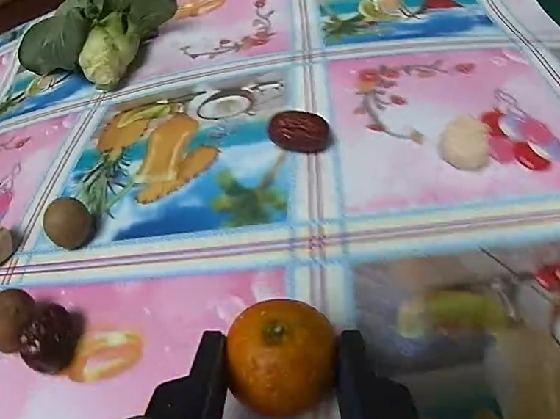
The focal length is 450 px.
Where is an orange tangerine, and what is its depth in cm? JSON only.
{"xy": [281, 373], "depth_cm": 10.4}
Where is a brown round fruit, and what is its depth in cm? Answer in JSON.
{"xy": [9, 321], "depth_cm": 14.3}
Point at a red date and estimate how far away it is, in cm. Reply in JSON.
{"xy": [50, 337], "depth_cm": 14.2}
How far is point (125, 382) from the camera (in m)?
0.142
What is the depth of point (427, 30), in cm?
26.6
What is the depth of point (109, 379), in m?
0.143
